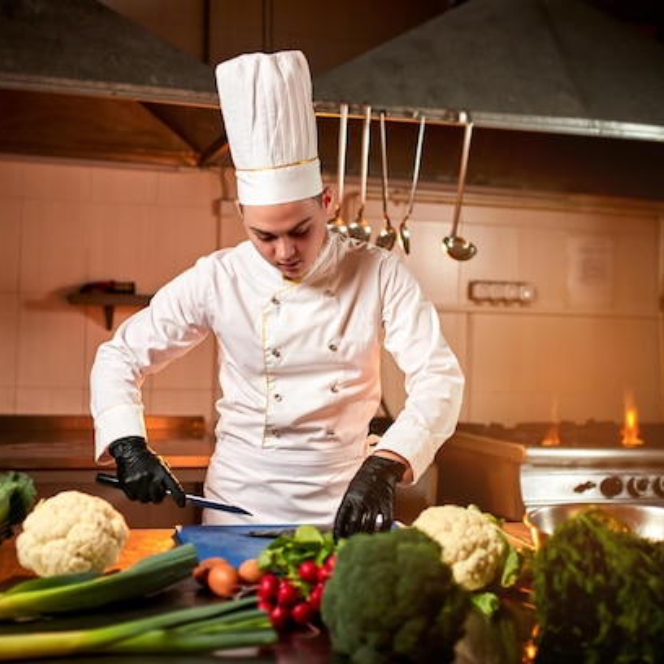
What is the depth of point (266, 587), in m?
1.37
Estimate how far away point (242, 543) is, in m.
1.78
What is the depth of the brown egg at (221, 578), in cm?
146.8
